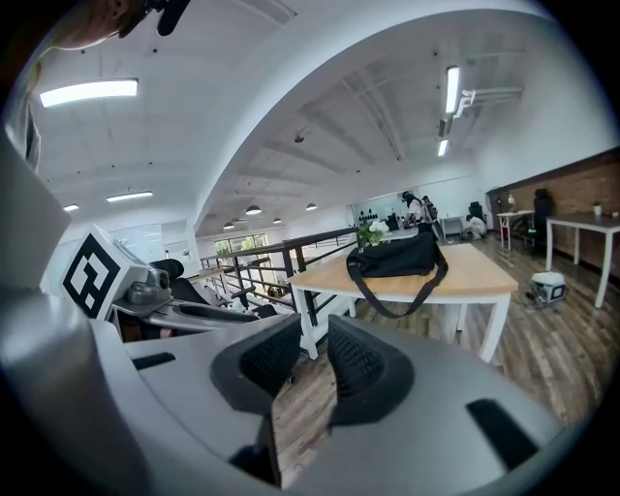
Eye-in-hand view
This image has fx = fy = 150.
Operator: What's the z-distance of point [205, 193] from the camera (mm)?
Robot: Approx. 2547 mm
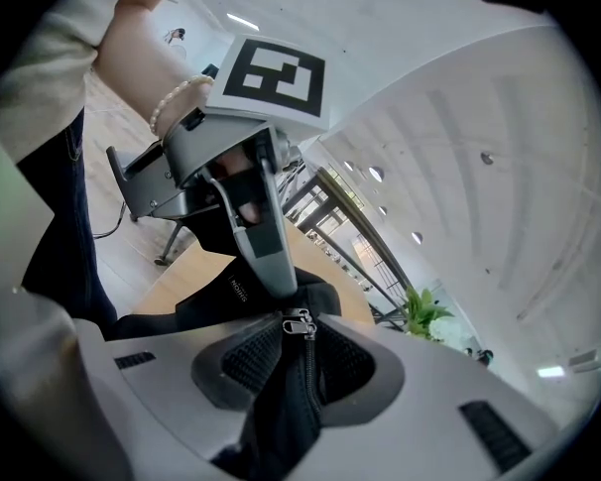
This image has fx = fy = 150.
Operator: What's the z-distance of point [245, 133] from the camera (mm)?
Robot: Approx. 75 mm
